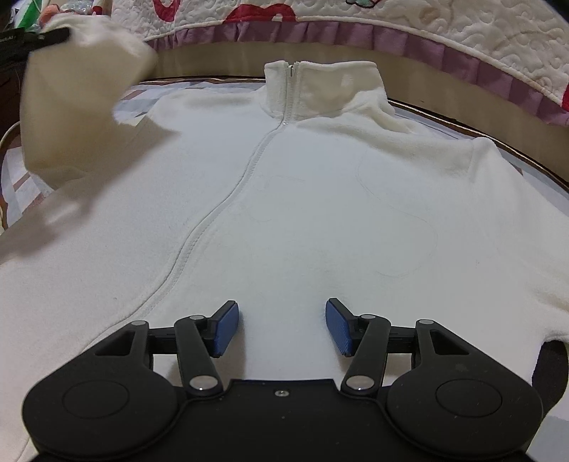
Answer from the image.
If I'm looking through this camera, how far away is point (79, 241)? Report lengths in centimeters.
approximately 20.6 centimeters
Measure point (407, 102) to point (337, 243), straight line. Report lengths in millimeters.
approximately 362 millimeters
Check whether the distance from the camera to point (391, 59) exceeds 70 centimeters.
no
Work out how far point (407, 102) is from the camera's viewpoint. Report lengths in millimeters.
approximately 374 millimeters
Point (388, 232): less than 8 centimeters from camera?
no
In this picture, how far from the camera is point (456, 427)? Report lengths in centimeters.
approximately 3.5 centimeters
